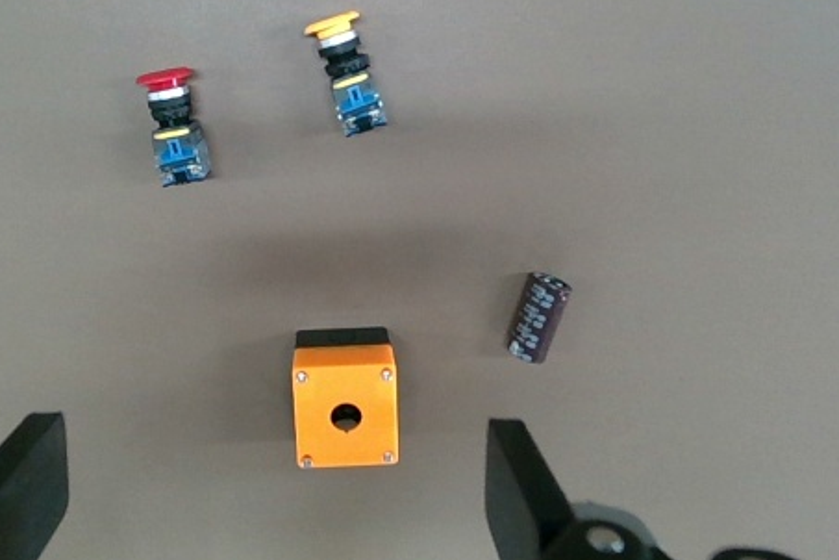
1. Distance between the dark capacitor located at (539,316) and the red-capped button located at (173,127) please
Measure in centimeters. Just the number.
29.6
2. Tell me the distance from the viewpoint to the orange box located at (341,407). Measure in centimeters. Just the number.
51.8
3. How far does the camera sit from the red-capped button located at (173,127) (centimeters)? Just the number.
48.9
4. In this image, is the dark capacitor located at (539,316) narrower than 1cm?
no
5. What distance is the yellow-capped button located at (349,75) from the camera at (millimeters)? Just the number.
481
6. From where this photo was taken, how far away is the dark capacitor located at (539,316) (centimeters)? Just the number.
52.5
